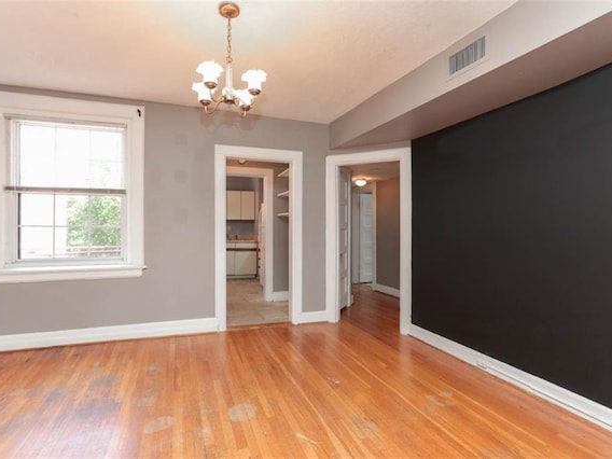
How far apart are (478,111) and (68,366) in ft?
13.7

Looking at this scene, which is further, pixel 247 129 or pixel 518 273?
pixel 247 129

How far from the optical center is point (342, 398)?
234 cm

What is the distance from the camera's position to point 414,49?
2416 millimetres

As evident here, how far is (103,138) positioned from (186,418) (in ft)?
9.75

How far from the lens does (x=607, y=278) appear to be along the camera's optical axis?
6.74ft

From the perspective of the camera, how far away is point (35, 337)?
3.14 m

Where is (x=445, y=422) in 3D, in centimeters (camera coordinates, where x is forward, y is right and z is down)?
(207, 89, 123)

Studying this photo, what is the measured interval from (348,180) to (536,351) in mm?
3112

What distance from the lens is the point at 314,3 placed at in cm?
193

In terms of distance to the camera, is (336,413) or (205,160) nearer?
(336,413)

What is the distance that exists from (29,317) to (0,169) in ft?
4.80

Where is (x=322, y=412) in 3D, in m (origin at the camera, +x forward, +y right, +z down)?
(2.16, 0.11, 1.22)

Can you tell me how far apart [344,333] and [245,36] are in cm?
313

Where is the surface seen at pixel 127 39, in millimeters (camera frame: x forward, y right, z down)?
(2295, -1284, -1369)

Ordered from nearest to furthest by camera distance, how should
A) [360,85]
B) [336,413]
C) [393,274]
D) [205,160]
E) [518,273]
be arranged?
[336,413] → [518,273] → [360,85] → [205,160] → [393,274]

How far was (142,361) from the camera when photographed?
9.51 feet

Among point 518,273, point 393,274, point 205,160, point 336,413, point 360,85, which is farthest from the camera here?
point 393,274

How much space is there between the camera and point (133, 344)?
3.31m

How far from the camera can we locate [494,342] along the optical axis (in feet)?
9.12

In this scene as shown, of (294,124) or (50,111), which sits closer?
(50,111)

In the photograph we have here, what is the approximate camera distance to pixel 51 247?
10.8 ft

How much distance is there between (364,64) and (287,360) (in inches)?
106
